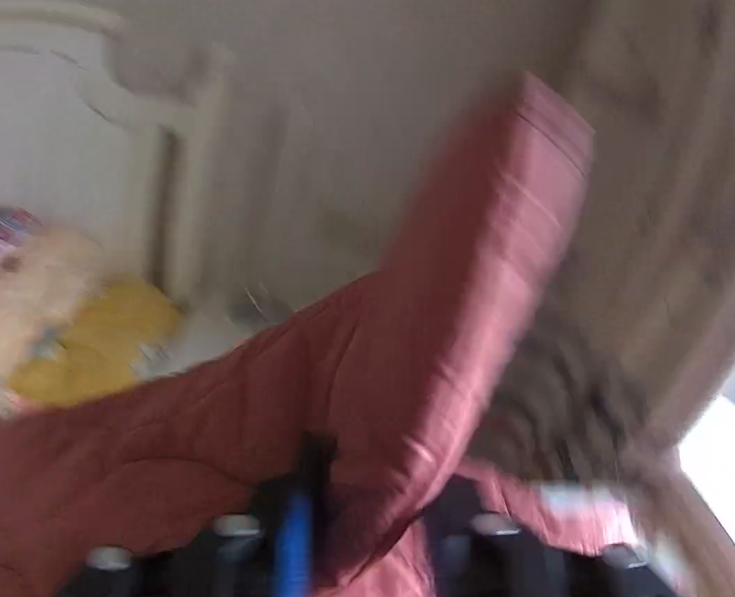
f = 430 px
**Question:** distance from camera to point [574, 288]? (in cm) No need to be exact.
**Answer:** 72

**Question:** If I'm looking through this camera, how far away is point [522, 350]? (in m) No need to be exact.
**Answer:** 0.78

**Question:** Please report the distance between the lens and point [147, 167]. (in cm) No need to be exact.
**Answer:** 82

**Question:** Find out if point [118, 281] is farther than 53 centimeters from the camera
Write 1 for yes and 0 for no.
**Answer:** 1

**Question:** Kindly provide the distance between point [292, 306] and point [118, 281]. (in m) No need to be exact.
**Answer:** 0.41

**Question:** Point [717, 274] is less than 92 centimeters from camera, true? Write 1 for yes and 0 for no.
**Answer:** 1

